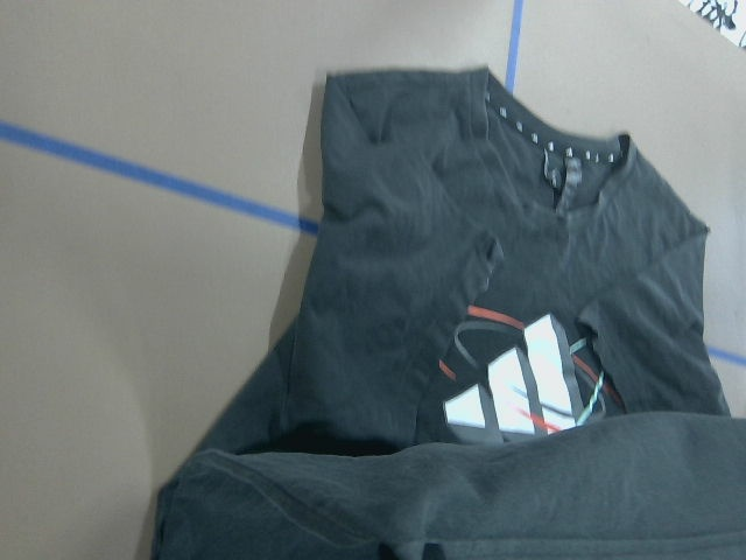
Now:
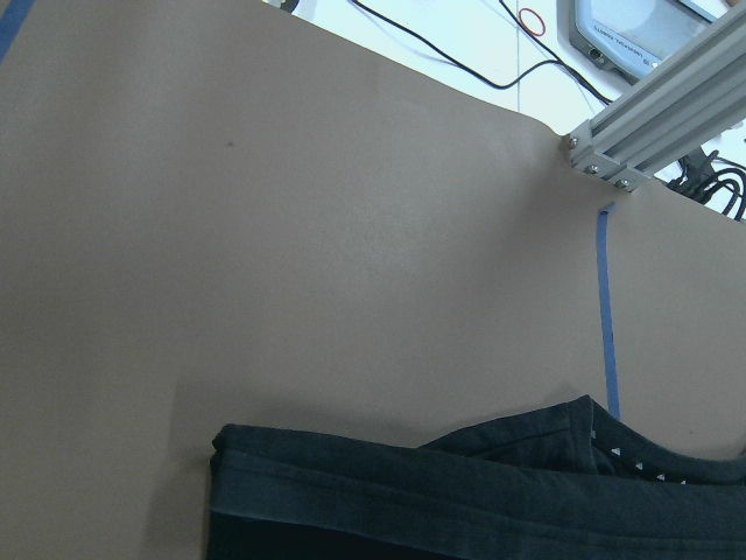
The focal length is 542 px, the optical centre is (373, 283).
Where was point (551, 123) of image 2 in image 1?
out of view
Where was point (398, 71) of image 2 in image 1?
out of view
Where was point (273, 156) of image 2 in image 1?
out of view
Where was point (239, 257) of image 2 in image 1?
out of view
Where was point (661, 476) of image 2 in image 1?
[533, 136]
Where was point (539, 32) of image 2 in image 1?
out of view
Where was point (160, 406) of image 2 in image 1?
out of view
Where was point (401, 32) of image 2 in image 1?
out of view
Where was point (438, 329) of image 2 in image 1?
out of view
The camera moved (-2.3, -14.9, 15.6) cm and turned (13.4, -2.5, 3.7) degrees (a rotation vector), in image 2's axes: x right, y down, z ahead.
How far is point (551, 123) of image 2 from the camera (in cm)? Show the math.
In image 1: out of view, so can't triangulate
Estimated depth ≈ 61.8 cm
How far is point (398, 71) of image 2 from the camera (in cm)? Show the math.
In image 1: out of view, so can't triangulate
Estimated depth ≈ 38.3 cm
